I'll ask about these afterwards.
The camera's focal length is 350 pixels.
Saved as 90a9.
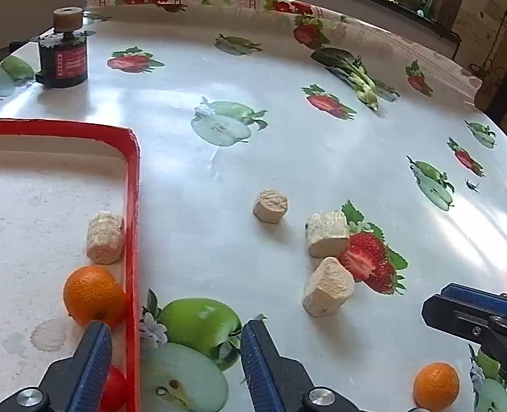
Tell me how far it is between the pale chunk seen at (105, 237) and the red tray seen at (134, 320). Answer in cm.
6.0 cm
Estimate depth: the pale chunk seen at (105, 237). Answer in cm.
19.7 cm
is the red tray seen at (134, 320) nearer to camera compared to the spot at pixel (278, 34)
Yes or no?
yes
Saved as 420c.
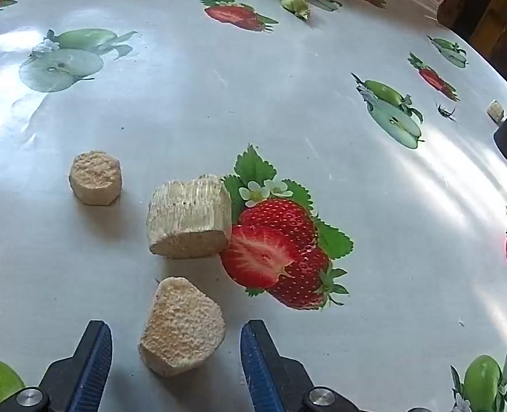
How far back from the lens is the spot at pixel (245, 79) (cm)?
25.2 cm
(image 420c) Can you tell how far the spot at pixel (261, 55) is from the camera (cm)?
28.2 cm
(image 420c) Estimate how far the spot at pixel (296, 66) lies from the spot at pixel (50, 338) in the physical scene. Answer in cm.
26.9 cm
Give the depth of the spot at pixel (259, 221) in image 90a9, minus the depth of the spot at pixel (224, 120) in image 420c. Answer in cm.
6.2 cm
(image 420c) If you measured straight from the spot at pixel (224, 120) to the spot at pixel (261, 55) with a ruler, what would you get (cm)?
10.3 cm
